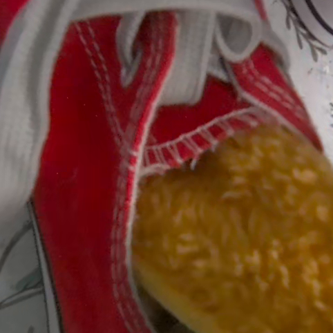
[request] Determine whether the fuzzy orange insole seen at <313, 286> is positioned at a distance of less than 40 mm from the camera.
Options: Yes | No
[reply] No
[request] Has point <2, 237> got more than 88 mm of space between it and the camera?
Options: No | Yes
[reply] Yes
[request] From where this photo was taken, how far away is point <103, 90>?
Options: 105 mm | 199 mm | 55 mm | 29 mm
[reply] 105 mm
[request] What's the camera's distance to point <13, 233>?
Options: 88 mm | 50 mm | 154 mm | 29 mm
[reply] 154 mm
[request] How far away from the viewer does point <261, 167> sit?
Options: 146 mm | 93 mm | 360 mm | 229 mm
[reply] 93 mm
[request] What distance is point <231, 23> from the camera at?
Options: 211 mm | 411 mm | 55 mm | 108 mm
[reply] 108 mm
